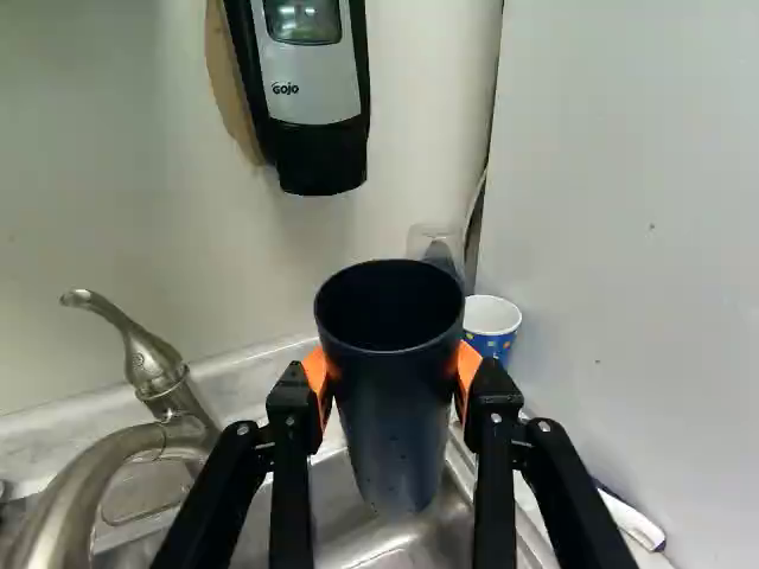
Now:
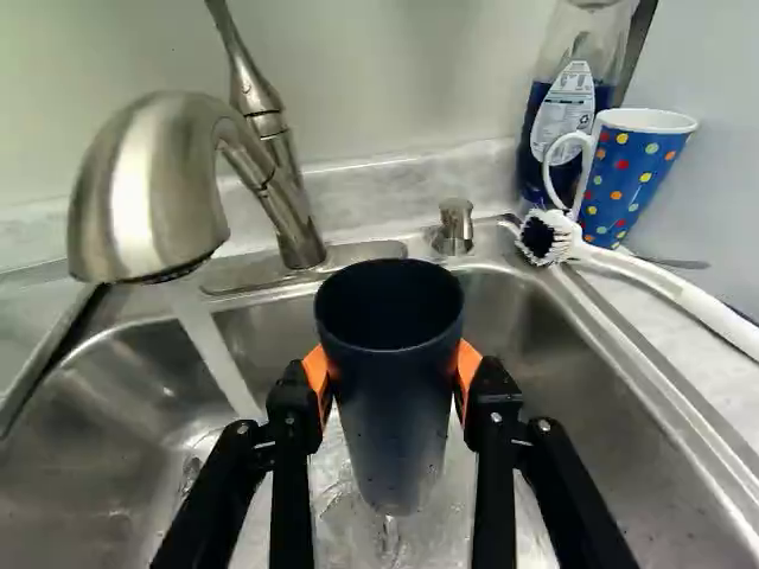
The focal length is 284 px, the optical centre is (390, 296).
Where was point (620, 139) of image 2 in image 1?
[469, 336]
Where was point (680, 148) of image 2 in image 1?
[512, 340]
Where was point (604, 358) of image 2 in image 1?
hidden
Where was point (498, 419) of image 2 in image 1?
on the gripper
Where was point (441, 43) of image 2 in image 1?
[327, 258]
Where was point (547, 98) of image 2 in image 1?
hidden
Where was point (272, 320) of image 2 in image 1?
hidden
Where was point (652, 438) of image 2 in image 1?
out of view
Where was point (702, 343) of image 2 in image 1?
hidden
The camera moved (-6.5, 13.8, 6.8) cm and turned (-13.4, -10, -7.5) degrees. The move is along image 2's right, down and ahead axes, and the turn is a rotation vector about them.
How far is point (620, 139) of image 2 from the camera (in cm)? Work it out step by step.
In image 1: (469, 336)
Lens distortion: small
Without the rotation = (469, 336) rotated by (13.4, 10, 7.5) degrees = (523, 284)
Disparity in y = 284 - 139 = 145 px
Pixels from centre = 284 - 296 = -12 px
Depth = (focal length * move down - pixels from centre * move ahead) / disparity = (284 * 13.8 - (-12) * 6.8) / 145 = (3919.2 - (-81.6)) / 145 = 4000.8 / 145 = 27.6 cm
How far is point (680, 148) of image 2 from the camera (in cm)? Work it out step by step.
In image 1: (512, 340)
Lens distortion: too large to triangulate
Estimated depth ≈ 26.1 cm
